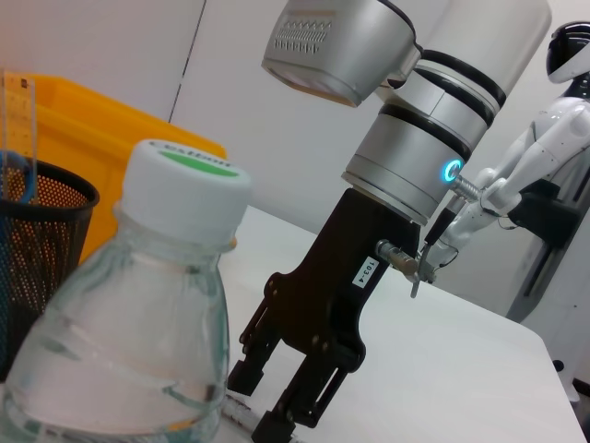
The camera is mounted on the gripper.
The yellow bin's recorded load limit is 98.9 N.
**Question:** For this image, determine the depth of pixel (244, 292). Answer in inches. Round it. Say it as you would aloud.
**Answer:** twenty-one inches

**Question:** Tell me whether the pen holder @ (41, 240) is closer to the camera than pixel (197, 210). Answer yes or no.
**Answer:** no

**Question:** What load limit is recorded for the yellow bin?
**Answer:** 98.9 N

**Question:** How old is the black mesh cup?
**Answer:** Can't tell from the photo.

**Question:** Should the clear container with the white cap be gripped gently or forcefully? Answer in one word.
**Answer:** Gently

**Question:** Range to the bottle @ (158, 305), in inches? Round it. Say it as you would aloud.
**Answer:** six inches

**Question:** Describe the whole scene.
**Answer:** A silver and black robot arm with a two-fingered gripper reaches down to a white table. A clear bottle with a white cap is in the foreground, with a black mesh cup and a yellow bin to the left. Part of a white robot with a shiny black face is visible in the background on the right.

